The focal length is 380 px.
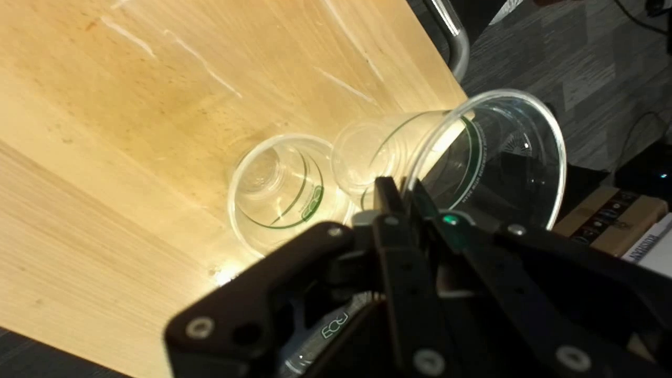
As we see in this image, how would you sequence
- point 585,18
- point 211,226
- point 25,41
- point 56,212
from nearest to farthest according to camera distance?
point 25,41 < point 56,212 < point 211,226 < point 585,18

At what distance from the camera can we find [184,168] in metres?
0.336

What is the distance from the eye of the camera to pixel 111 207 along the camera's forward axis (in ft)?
1.040

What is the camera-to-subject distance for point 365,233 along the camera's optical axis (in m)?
0.130

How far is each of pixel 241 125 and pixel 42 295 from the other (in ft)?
0.697

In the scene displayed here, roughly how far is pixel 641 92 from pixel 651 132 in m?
0.322

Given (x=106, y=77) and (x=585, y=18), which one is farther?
(x=585, y=18)

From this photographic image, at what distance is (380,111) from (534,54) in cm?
164.8

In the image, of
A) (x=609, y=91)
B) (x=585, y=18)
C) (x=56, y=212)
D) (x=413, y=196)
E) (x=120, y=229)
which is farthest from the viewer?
(x=609, y=91)

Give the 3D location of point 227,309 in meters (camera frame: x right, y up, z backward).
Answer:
(-0.026, -0.029, -0.088)

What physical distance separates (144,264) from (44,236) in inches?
3.04

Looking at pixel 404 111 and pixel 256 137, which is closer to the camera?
pixel 256 137

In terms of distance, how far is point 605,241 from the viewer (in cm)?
117.9

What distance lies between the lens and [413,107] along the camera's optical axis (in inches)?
16.98

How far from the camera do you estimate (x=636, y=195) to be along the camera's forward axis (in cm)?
126.6

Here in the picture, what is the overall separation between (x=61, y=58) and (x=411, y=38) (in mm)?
314

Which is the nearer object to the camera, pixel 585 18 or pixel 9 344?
pixel 9 344

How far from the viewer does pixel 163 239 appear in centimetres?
34.3

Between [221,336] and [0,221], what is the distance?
0.307m

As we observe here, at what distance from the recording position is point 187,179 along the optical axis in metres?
0.339

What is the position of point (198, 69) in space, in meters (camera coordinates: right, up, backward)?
(-0.118, 0.097, -0.321)

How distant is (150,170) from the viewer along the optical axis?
1.063ft

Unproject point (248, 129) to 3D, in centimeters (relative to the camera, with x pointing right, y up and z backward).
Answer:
(-8.4, 5.1, -35.3)
